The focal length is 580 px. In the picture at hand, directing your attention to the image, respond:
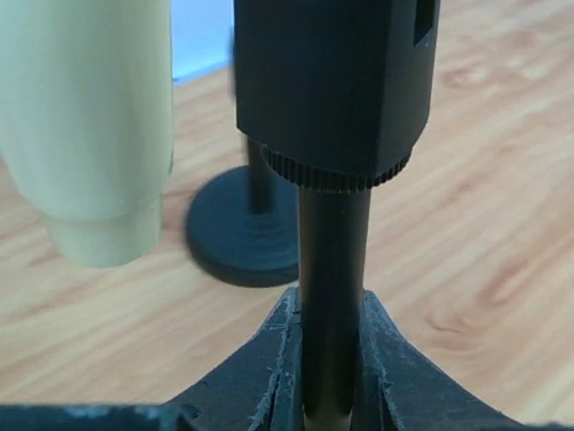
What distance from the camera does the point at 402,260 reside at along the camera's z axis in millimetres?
389

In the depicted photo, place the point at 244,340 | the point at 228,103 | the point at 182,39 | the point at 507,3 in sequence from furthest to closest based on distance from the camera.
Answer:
1. the point at 507,3
2. the point at 182,39
3. the point at 228,103
4. the point at 244,340

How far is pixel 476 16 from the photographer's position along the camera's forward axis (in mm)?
639

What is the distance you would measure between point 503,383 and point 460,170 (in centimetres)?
18.8

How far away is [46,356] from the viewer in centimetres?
34.5

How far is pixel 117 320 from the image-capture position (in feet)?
1.189

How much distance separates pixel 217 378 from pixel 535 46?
60.7cm

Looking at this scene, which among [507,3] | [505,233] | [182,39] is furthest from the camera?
[507,3]

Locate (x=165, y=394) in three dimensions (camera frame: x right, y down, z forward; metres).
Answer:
(-0.067, 0.100, 0.326)

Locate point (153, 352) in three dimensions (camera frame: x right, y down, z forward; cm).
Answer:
(-7.8, 8.1, 34.5)

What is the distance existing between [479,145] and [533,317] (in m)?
0.175

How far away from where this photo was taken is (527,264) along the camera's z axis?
0.383 meters

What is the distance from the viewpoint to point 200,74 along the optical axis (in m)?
0.575

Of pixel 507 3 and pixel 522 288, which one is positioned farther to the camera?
pixel 507 3

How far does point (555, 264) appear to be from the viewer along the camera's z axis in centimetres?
38.2

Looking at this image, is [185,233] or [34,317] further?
[185,233]

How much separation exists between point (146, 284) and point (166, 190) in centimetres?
8.9

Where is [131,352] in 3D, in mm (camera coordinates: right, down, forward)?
(-90, 81, 346)

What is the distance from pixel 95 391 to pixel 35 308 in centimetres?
7.7

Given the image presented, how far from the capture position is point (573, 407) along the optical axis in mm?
308

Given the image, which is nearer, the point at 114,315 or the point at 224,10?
the point at 114,315

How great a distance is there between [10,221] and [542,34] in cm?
54.6

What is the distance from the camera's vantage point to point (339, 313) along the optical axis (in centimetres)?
9.7
